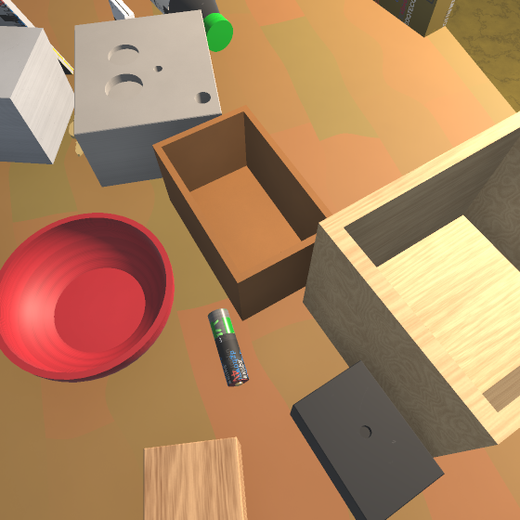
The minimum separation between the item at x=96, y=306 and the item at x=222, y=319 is 2.5 centimeters.
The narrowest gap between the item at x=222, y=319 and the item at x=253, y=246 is 0.6 centimeters.
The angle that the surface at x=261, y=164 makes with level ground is 90°.
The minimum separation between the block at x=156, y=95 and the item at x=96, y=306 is 5.0 centimeters.
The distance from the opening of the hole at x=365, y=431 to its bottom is 0.5 centimeters.
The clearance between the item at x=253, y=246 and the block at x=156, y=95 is 0.5 centimeters.
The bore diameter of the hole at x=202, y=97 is 1.2 centimeters.
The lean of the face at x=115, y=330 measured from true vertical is 90°.
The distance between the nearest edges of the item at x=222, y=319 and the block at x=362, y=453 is 3.3 centimeters.
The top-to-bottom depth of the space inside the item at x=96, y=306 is 3.5 centimeters.
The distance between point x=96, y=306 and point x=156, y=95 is 16.0 centimeters.
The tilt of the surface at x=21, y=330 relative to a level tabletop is 55°.
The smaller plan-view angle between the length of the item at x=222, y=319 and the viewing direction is 17°.
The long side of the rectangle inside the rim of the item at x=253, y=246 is 11.0 centimeters.
